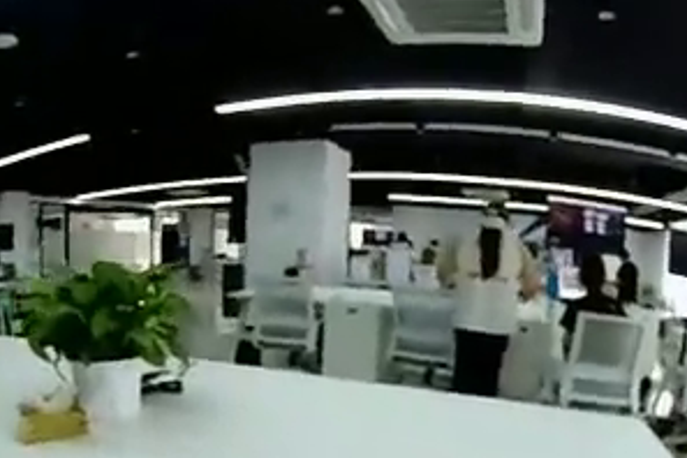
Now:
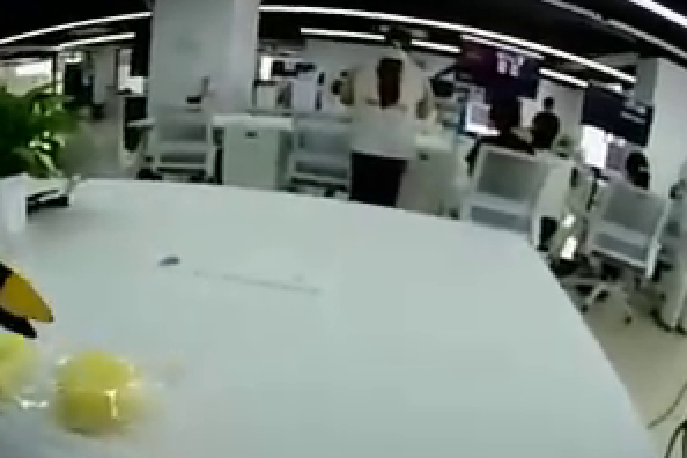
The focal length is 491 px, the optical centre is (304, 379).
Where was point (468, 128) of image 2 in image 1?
[562, 294]
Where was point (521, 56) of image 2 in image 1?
[606, 212]
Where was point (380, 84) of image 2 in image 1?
[482, 255]
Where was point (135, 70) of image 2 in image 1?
[232, 236]
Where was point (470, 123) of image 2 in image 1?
[563, 289]
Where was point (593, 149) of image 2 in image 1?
[681, 298]
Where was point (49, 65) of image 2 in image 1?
[147, 223]
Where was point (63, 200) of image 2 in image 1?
[176, 384]
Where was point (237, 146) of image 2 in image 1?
[338, 322]
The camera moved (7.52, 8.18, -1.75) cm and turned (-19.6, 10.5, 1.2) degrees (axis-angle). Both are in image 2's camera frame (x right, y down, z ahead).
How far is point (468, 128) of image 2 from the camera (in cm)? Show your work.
In image 1: (562, 294)
Lens distortion: too large to triangulate
Estimated depth: about 292.7 cm
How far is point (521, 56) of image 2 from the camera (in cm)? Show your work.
In image 1: (606, 212)
Lens distortion: too large to triangulate
Estimated depth: about 254.1 cm
